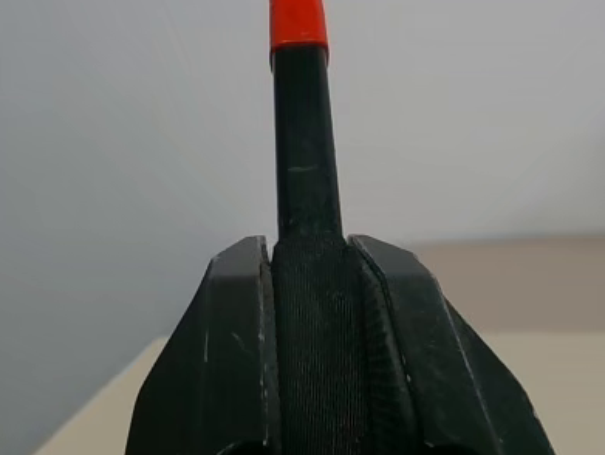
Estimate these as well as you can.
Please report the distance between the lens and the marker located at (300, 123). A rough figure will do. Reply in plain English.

It's about 0.10 m away.

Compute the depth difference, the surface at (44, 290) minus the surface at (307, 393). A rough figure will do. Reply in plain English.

The gap is 0.67 m.

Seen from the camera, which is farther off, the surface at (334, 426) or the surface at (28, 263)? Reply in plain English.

The surface at (28, 263), I'd say.

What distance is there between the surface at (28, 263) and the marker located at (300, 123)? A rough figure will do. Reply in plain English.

Straight line: 0.71 m.

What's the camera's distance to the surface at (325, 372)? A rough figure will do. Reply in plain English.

Roughly 0.07 m.

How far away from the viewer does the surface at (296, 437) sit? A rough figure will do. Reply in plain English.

Estimated at 0.07 m.

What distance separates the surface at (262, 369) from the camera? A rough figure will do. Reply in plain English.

Close to 0.06 m.

